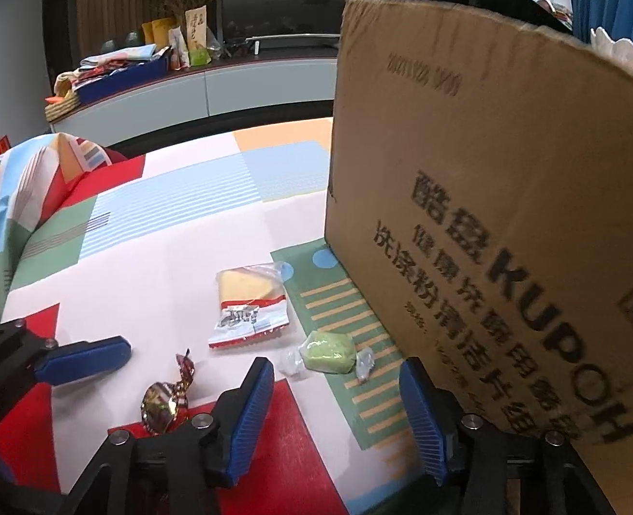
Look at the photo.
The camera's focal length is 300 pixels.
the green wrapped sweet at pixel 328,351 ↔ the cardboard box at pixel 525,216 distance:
0.107 m
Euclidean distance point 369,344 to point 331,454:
0.061 m
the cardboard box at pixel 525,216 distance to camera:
0.057 m
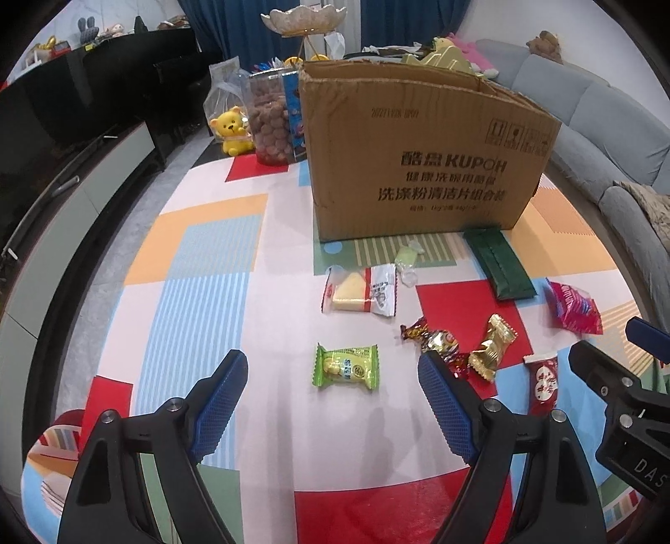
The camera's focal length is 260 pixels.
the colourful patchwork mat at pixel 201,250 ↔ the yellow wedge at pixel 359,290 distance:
0.177 m
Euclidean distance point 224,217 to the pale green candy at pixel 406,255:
0.212 m
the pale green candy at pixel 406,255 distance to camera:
0.217 m
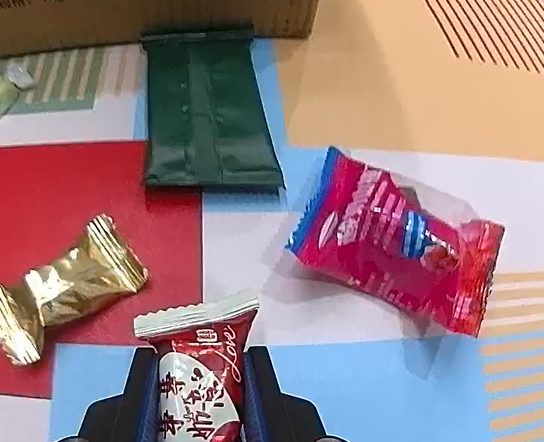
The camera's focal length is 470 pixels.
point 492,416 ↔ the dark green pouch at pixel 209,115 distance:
0.159 m
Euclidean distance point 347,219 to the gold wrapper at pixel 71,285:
0.091 m
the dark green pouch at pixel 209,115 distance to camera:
0.183 m
